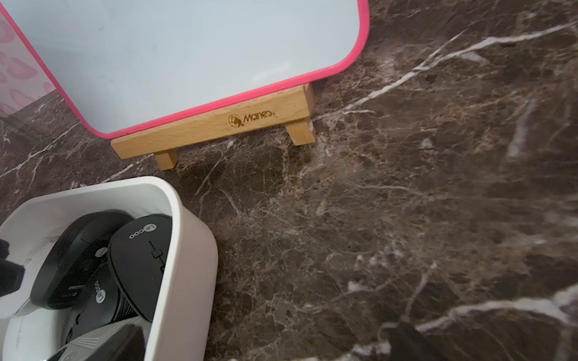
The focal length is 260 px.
What's the distance to the surface at column 499, row 179 from the camera position? (Unit: centimetres)
17.3 cm
How far off is the surface at column 415, row 178 from whoever took this picture? (Unit: centimetres)
18.9 cm
Check if the surface at column 495, row 240 is closer to camera than the surface at column 89, row 8.
Yep
Depth reading at the surface at column 63, row 37? (Unit: centimetres)
20.5 cm
At what distance from the camera does the surface at column 146, row 303 appear? (Unit: centimetres)
16.6 cm
How far into the scene is the surface at column 365, row 233, counting from the camera? (Unit: centimetres)
18.3 cm
How much distance lies between the surface at column 495, row 240 and the surface at column 365, row 233, point to point? (Unit: centimetres)
6.8 cm
